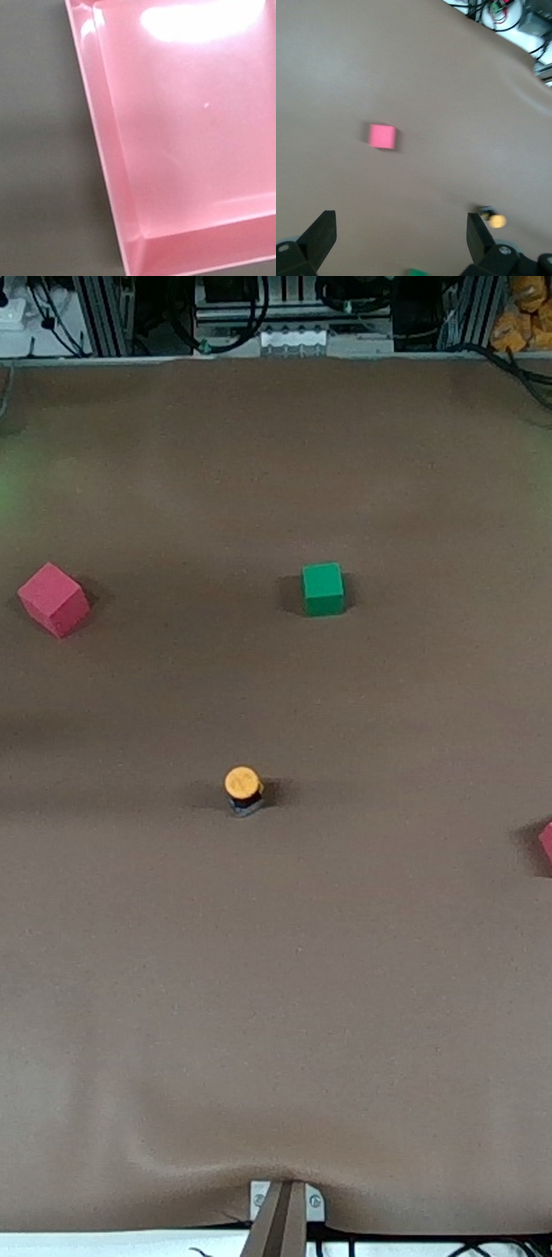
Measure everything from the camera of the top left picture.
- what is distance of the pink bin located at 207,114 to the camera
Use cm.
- approximately 61.2 centimetres
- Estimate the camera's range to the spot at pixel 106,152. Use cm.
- approximately 56.2 centimetres
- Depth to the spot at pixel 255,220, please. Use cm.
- approximately 62.6 centimetres
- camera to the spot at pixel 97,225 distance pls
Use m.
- approximately 0.651 metres
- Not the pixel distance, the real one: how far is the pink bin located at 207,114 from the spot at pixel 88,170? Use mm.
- approximately 163 millimetres
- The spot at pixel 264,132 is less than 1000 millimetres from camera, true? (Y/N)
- Y
